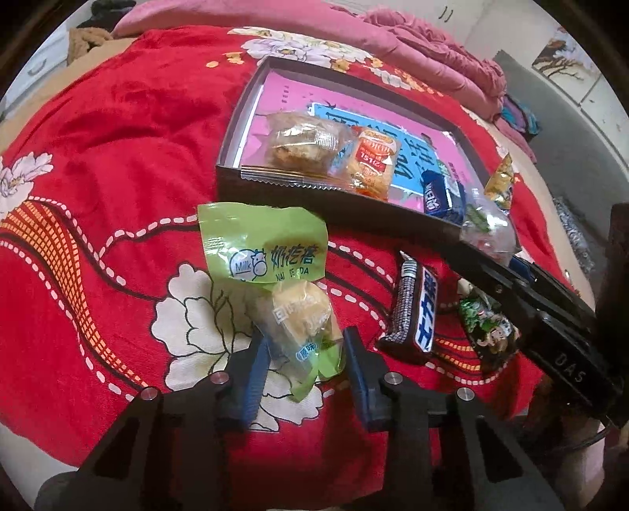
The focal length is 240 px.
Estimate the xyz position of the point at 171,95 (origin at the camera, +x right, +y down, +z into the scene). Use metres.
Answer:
(-0.135, -0.170, 0.162)

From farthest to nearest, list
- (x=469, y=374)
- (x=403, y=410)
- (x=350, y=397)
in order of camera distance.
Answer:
(x=469, y=374) → (x=350, y=397) → (x=403, y=410)

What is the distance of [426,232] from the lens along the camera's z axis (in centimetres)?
16.4

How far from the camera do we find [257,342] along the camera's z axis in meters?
0.101

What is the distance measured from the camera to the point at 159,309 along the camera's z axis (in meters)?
0.099

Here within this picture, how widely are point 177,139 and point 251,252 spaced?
0.143 metres

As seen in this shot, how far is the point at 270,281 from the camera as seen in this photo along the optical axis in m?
0.106

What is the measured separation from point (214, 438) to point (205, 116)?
0.743 ft

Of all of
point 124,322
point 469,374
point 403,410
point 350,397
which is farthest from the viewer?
point 469,374

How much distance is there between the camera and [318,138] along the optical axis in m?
0.122

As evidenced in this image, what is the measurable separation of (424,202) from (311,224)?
139mm

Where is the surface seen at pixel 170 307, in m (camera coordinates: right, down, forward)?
(-0.066, 0.018, 0.101)

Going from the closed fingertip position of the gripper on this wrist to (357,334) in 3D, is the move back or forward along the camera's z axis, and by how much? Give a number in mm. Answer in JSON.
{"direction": "back", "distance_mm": 20}

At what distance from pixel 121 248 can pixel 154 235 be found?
2.1cm

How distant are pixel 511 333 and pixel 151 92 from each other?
39.3cm

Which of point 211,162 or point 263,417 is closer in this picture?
point 263,417

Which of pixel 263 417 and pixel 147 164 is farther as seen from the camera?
pixel 147 164

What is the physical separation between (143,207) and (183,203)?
0.084 feet

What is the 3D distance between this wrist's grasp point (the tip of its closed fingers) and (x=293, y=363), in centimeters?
2.8

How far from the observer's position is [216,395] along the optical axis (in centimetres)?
6.9

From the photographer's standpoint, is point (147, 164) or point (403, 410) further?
point (147, 164)

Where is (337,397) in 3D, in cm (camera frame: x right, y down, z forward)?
(1.4, 6.5, 11.1)

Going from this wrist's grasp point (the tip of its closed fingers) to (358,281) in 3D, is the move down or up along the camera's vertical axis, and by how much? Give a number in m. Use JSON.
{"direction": "up", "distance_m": 0.027}

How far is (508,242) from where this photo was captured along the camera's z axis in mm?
102

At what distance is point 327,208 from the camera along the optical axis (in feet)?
0.471

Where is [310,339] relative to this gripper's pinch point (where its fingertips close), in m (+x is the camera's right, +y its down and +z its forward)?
(0.000, -0.004, -0.027)

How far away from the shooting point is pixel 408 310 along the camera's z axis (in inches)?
5.34
